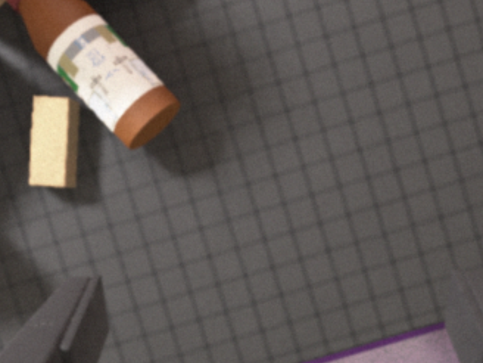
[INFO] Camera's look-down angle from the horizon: 85 deg
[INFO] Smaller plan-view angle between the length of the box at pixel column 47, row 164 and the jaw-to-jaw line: 85 deg
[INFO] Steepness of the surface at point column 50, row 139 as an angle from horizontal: 0 deg
